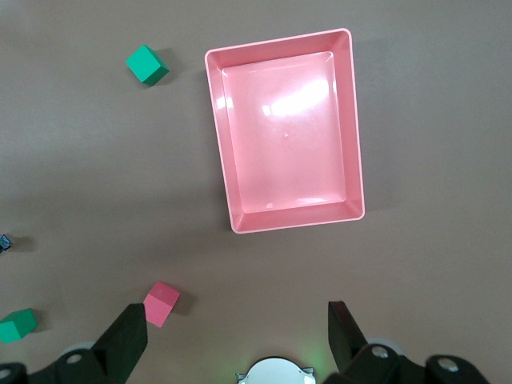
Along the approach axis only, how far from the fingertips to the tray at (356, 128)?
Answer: Around 377 millimetres to go.
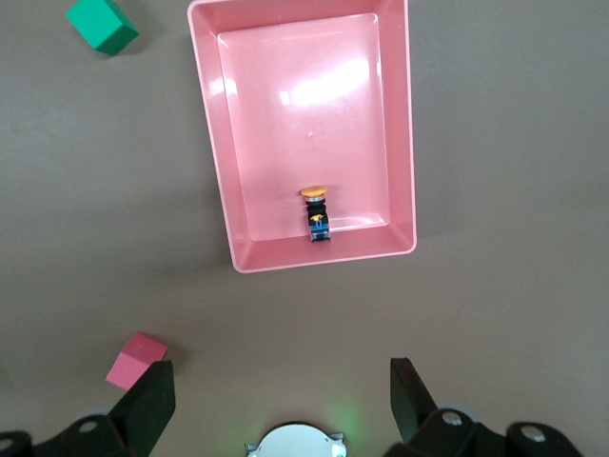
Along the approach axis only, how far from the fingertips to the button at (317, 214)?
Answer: Around 374 millimetres to go.
